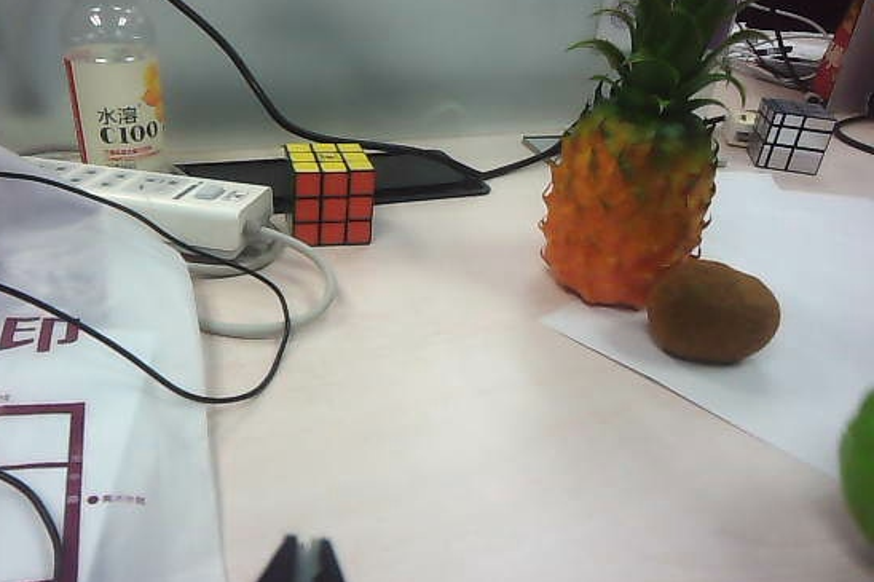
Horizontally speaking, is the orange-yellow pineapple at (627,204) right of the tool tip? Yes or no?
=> Yes.
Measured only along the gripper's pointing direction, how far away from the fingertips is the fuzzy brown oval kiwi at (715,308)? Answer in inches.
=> 10.7 in.
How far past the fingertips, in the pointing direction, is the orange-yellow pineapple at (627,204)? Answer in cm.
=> 32.5 cm.
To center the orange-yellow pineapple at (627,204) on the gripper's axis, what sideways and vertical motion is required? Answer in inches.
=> 6.0 in right and 3.9 in down.
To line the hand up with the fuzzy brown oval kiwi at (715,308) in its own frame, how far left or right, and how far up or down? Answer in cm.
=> 19.1 cm right and 13.6 cm down.
